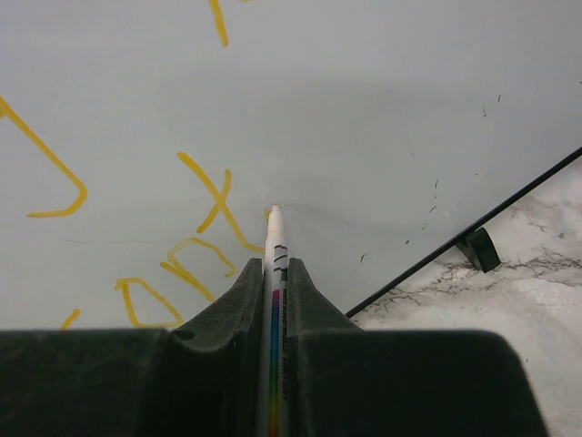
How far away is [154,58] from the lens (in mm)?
144

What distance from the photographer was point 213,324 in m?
0.082

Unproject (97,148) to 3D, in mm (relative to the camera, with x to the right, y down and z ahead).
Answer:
(-86, -32, 156)

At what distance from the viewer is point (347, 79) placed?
0.167 m

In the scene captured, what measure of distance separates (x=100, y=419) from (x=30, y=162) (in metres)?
0.162

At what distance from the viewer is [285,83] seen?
0.161 meters

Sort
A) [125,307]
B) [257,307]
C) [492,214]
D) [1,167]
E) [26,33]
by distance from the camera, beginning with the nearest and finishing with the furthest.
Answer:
1. [257,307]
2. [26,33]
3. [1,167]
4. [125,307]
5. [492,214]

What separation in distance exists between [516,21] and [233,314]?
19.2cm

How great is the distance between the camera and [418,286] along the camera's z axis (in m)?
0.263

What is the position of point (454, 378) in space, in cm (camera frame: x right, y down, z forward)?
(1.4, 1.4, 3.1)

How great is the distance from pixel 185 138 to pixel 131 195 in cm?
3.9

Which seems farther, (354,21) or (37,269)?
(37,269)

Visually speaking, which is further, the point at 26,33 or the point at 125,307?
the point at 125,307

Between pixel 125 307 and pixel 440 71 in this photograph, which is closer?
pixel 440 71

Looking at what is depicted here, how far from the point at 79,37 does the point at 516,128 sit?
223mm

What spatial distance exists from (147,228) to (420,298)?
19.3cm

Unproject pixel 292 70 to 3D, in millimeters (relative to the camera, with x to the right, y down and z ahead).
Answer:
(-1, -67, 159)

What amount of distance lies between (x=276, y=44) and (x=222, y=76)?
0.027 meters

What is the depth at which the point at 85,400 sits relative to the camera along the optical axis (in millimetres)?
31

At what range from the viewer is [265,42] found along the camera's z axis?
0.151 metres

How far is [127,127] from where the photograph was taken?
0.154 metres

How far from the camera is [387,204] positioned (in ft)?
0.687

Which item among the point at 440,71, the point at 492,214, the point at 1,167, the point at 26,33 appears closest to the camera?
the point at 26,33
